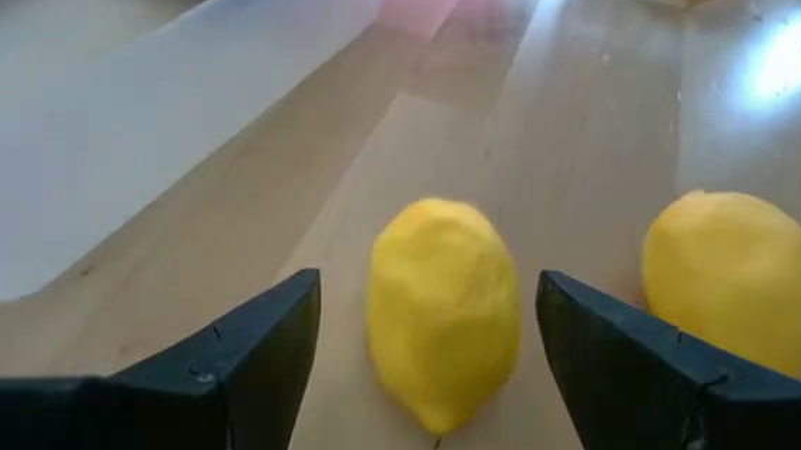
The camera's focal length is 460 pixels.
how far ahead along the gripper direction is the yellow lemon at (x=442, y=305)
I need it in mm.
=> 11 millimeters
